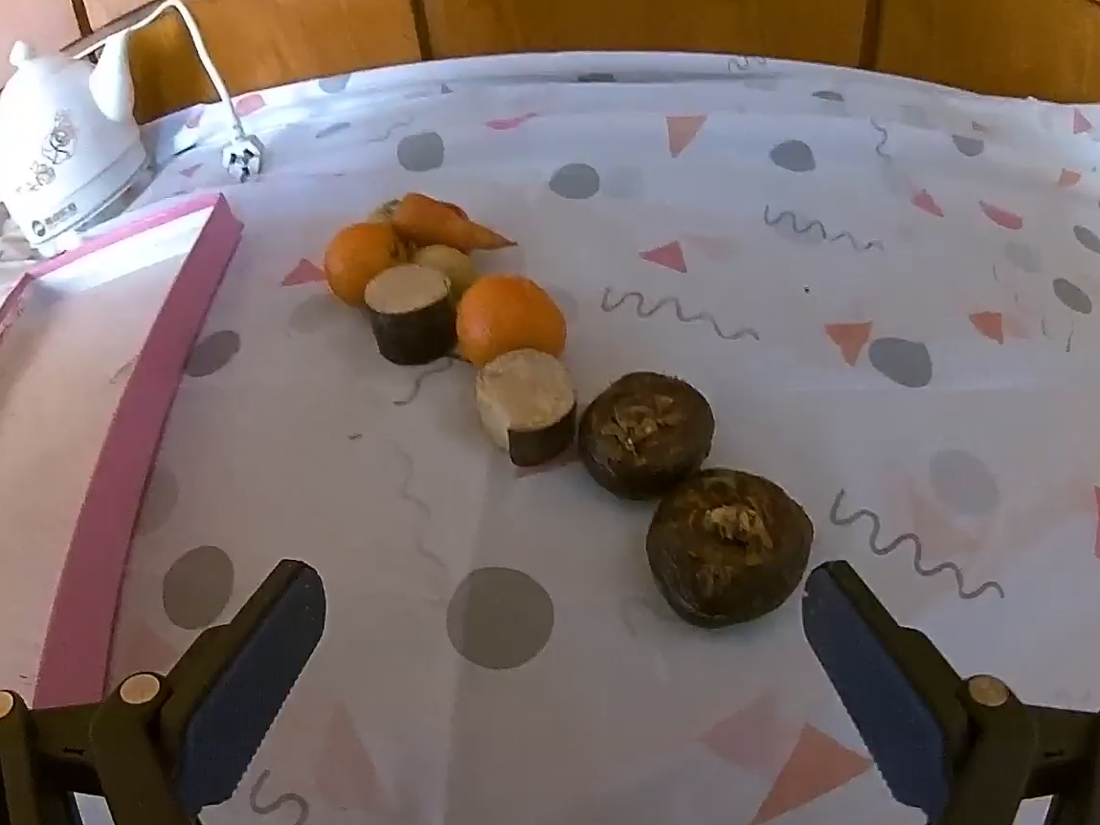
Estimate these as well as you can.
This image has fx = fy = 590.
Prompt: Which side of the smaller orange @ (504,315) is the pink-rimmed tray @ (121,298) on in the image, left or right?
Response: Left.

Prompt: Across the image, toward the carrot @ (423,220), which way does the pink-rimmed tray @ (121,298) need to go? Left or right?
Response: Right.

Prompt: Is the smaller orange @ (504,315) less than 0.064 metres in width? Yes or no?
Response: Yes.

